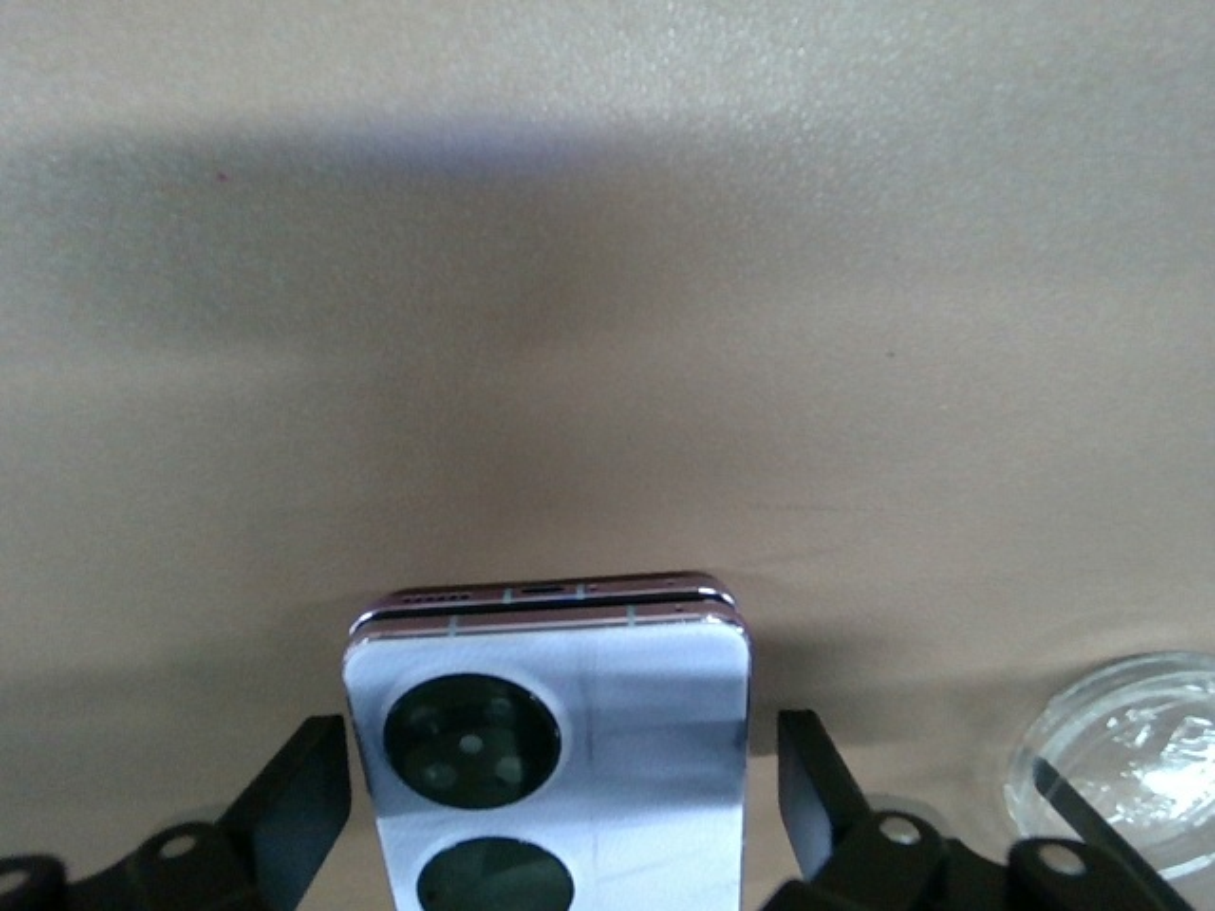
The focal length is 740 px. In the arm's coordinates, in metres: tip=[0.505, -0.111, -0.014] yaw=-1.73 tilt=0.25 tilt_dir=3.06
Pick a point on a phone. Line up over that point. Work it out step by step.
Phone: at (549, 729)
Going straight down, the gripper lands at: (563, 725)
Error right in the picture ≈ -0.002 m
Error up in the picture ≈ 0.016 m
Picture right, in the arm's axes = (cos(yaw), sin(yaw)) = (cos(-1.73), sin(-1.73)) = (-0.159, -0.987)
Picture up, in the arm's axes = (-sin(yaw), cos(yaw)) = (0.987, -0.159)
Move = error right × picture right + error up × picture up = -0.002 × (-0.159, -0.987) + 0.016 × (0.987, -0.159) = (0.016, -0.001) m
Goal = tip + move = (0.505, -0.111) + (0.016, -0.001) = (0.521, -0.112) m
Distance to move = √(0.016² + (-0.001)²) = 0.016 m
Already lined up (within 0.02 m)? 0.016 < 0.02, so yes
